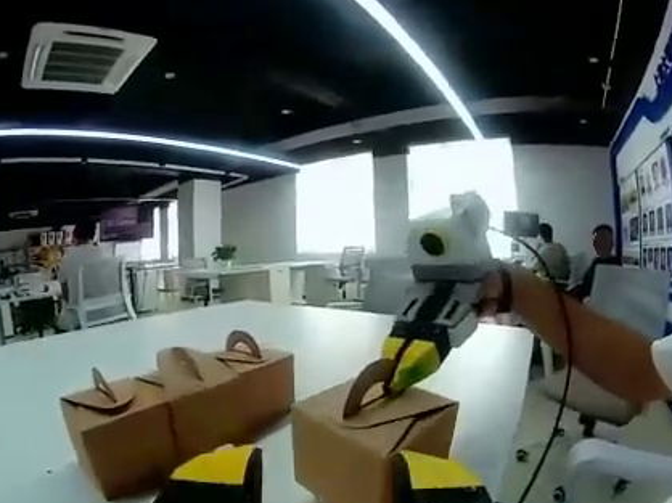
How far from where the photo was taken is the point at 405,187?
16.050 feet

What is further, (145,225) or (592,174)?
(592,174)

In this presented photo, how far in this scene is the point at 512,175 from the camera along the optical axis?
412.5cm

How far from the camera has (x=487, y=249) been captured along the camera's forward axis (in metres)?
0.311

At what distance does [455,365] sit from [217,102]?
3795mm

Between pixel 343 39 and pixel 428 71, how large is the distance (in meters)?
0.777

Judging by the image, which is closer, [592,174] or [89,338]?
[89,338]

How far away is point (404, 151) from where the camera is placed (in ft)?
16.120

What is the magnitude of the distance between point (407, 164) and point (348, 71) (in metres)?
2.050

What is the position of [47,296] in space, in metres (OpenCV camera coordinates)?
(-2.687, 0.308, 2.291)

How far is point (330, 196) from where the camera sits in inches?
218.57

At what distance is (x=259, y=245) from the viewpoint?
20.378 feet

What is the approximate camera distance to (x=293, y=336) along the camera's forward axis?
834 millimetres

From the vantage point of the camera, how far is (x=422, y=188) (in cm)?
477.0

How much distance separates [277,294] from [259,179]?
9.641 ft

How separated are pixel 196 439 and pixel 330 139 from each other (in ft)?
16.283

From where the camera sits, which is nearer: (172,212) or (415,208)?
(415,208)

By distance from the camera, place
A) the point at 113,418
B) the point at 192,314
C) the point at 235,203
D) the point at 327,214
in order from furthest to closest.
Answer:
the point at 235,203
the point at 327,214
the point at 192,314
the point at 113,418

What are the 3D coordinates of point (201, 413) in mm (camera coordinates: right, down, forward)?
(-140, 166, 303)

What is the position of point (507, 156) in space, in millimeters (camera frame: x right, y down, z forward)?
(2362, -1379, 4158)

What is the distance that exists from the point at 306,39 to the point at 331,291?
10.626 ft

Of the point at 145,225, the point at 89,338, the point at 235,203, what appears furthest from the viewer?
the point at 235,203

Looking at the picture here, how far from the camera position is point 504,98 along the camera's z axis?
11.036ft
